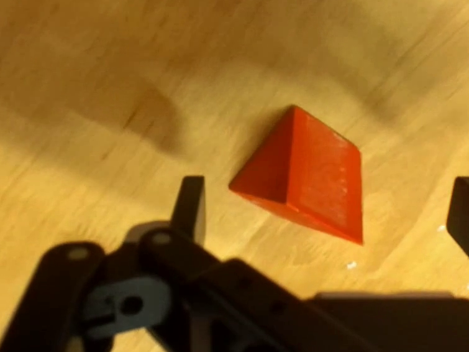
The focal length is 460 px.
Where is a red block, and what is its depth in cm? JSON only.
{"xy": [299, 176], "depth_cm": 16.3}
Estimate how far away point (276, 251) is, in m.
0.222
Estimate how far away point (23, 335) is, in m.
0.082
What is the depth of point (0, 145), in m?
0.165
